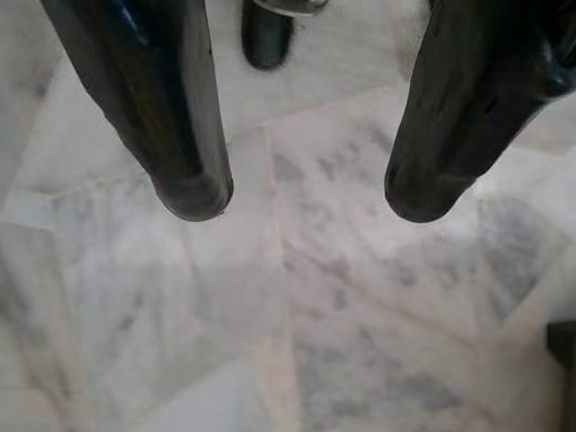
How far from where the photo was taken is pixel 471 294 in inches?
27.73

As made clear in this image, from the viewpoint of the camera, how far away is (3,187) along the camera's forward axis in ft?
2.01

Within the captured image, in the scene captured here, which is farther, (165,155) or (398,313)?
(398,313)

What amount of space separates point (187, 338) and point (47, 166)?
31.8 cm

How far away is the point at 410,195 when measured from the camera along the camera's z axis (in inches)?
3.72

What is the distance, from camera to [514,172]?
67.2cm

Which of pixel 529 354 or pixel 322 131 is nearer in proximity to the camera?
pixel 322 131

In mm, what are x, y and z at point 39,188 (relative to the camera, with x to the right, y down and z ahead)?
(-347, -38, 618)

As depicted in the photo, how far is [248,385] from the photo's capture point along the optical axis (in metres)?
0.68

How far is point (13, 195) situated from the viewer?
2.020 feet

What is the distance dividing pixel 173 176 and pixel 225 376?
0.66 metres

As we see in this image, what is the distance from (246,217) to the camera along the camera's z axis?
64.8cm

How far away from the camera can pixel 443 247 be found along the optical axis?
2.237ft

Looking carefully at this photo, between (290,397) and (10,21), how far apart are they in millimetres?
669

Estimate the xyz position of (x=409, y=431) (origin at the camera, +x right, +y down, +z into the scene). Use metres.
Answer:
(0.216, 0.382, 0.744)

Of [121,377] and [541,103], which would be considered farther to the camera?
[121,377]

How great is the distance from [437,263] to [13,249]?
636mm

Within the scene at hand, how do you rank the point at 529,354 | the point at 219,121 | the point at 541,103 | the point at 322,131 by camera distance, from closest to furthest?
the point at 541,103
the point at 219,121
the point at 322,131
the point at 529,354

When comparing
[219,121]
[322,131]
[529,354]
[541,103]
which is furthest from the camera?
[529,354]

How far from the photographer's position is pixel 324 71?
0.62 meters

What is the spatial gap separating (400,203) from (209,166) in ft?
0.15

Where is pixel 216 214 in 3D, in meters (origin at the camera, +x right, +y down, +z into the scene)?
(-0.017, 0.000, 0.105)

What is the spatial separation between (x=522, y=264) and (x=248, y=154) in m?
0.49
